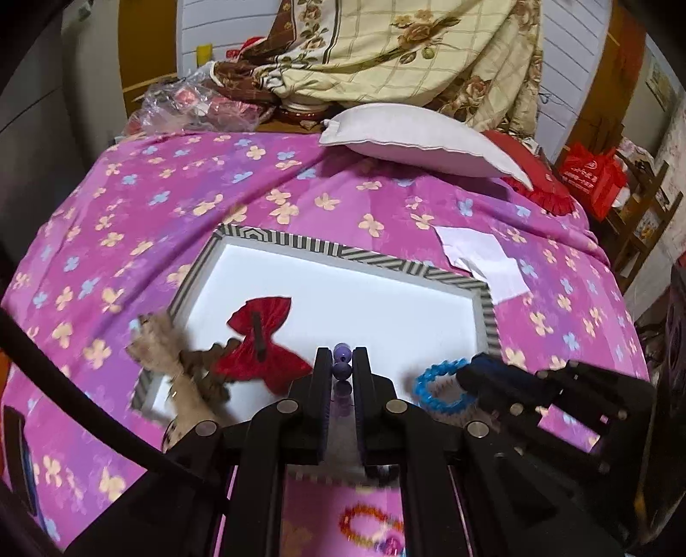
Q1. depth of the spot at pixel <365, 117>
(a) 15 inches
(b) 26 inches
(c) 44 inches
A1. a

Q2. Give the depth of the spot at pixel <348, 70> relative to the camera.
(a) 42 inches
(b) 14 inches
(c) 24 inches
(d) 8 inches
A2. c

Q3. Checking: how far is the spot at pixel <136, 315> from my camera right now?
(a) 6 inches
(b) 15 inches
(c) 4 inches
(d) 9 inches
A3. d

Q4. which is nearer, the spot at pixel <220, 91> or the spot at pixel <497, 353>
(a) the spot at pixel <497, 353>
(b) the spot at pixel <220, 91>
A4. a

Q5. Hey, which is nearer the camera, the spot at pixel <235, 130> or the spot at pixel <259, 215>?
(a) the spot at pixel <259, 215>
(b) the spot at pixel <235, 130>
A5. a

Q6. What's the straight distance from the spot at pixel <259, 215> over to the spot at pixel <348, 70>?
(a) 25 inches
(b) 12 inches
(c) 117 inches
(d) 54 inches
A6. a

